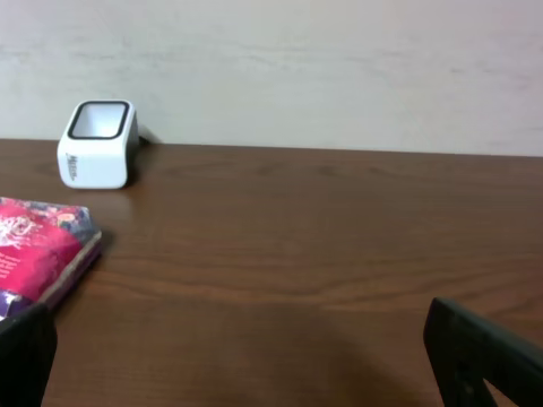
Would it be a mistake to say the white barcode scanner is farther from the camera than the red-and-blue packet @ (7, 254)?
no
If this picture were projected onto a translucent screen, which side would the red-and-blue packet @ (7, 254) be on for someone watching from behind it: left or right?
right
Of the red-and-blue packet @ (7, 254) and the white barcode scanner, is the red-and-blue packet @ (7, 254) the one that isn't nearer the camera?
no
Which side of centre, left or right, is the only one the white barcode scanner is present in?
left
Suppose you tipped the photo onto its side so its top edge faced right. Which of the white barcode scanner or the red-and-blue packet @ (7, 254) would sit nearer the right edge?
the white barcode scanner
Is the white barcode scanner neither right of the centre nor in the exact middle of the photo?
yes
